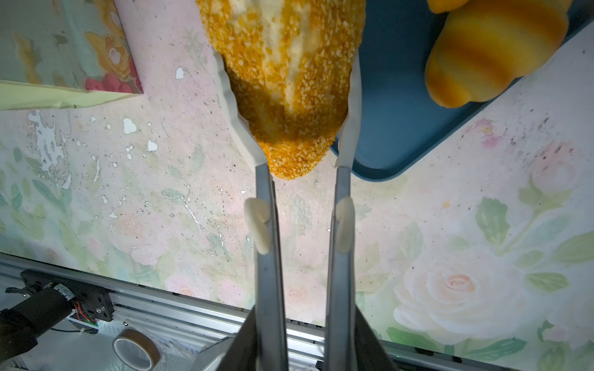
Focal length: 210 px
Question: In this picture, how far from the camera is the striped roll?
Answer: Its depth is about 5.2 inches.

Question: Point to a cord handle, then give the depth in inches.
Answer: This image doesn't seem to have a cord handle in it.

